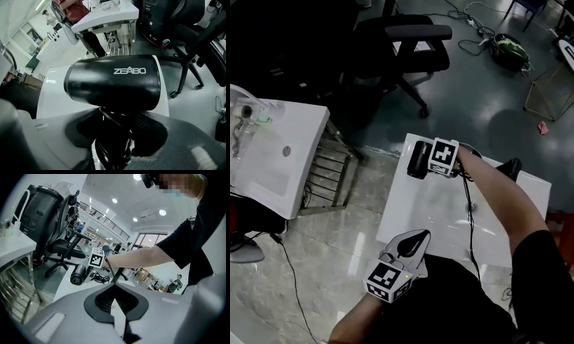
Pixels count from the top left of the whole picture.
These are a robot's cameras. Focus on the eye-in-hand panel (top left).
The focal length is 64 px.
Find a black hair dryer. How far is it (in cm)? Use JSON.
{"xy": [113, 82], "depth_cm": 7.1}
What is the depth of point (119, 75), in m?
0.071
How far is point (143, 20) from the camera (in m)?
0.717
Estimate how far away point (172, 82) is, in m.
0.512
